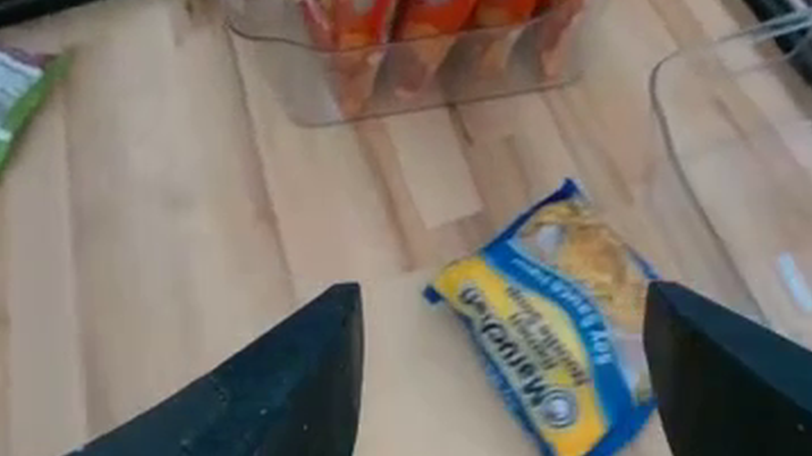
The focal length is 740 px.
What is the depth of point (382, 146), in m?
0.53
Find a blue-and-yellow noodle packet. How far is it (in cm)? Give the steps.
Pixel: (547, 291)
Opposite edges: (502, 232), (642, 425)
Apparent span = √((642 − 502)² + (425 − 232)²) = 238 px
Physical span ≈ 13.4 cm
Distance = focal length × physical span ÷ apparent span = 740 × 13.4 ÷ 238 = 41.7 cm
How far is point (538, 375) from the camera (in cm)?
41.2
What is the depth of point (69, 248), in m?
0.51
